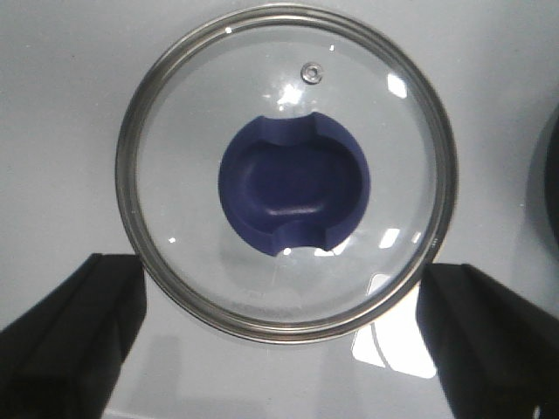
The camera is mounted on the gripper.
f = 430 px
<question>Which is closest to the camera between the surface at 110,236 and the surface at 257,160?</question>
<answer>the surface at 257,160</answer>
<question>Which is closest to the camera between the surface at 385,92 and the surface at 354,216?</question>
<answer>the surface at 354,216</answer>
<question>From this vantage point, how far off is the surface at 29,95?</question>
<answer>about 22.3 cm</answer>
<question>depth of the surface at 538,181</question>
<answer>about 23.6 cm</answer>
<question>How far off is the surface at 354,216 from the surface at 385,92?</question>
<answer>about 8.8 cm</answer>
